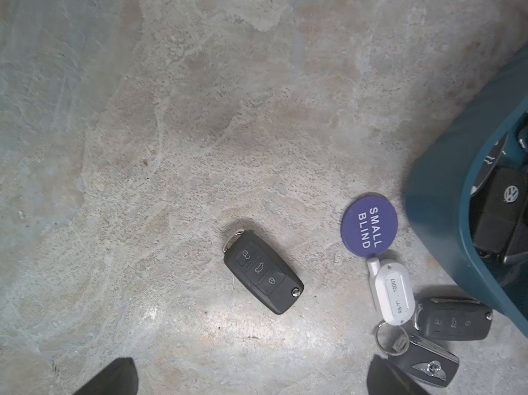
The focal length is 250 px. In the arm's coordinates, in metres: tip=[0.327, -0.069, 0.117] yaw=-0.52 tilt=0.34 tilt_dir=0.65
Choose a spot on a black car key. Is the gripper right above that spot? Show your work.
Black car key: at (253, 261)
Going straight down, the gripper lands at: (236, 277)
Error right in the image ≈ 0.012 m
Error up in the image ≈ 0.011 m
Image right, in the arm's axes = (cos(yaw), sin(yaw)) = (cos(-0.52), sin(-0.52)) = (0.868, -0.497)
Image up, in the arm's axes = (-sin(yaw), cos(yaw)) = (0.497, 0.868)
Move = error right × image right + error up × image up = 0.012 × (0.868, -0.497) + 0.011 × (0.497, 0.868) = (0.016, 0.004) m
New position = tip + move = (0.327, -0.069) + (0.016, 0.004) = (0.343, -0.065) m
Distance to move = √(0.016² + 0.004²) = 0.016 m
Lined up (within 0.02 m)? 0.016 < 0.02, so yes
